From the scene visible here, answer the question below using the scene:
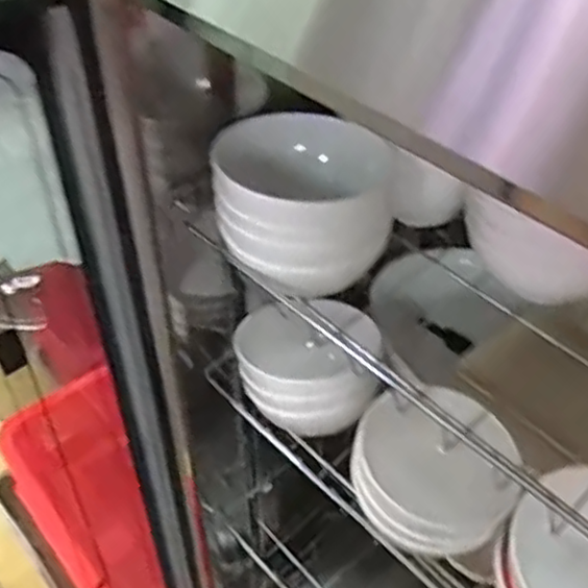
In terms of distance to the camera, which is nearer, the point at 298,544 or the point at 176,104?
the point at 176,104

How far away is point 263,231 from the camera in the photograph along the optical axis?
1.533 feet

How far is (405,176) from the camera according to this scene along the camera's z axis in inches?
19.55

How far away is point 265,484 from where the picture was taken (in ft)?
2.741

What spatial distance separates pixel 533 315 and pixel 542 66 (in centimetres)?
24.2

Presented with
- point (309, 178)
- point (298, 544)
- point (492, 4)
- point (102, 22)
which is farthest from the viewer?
point (298, 544)

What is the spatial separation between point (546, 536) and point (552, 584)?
0.031 m

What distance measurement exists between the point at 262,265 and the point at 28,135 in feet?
0.533

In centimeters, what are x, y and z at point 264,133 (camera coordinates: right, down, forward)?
(-2.0, -11.1, 49.9)

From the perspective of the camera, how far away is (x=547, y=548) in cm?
49.5

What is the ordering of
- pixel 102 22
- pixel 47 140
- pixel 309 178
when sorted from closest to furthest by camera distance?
pixel 102 22
pixel 47 140
pixel 309 178

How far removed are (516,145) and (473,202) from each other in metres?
0.245

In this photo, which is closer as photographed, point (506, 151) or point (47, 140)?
point (47, 140)

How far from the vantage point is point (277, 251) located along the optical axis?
470mm

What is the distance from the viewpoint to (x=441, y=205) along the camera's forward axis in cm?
54.1

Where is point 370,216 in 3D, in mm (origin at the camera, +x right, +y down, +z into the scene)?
(49, -50, 462)

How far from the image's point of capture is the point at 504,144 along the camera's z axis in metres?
0.711

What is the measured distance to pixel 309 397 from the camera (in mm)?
577

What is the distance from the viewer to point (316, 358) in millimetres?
643

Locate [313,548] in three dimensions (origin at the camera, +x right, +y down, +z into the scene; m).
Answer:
(0.028, 0.359, 1.040)

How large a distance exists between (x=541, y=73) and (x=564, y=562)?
43.5 centimetres

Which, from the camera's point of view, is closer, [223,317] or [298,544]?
[223,317]
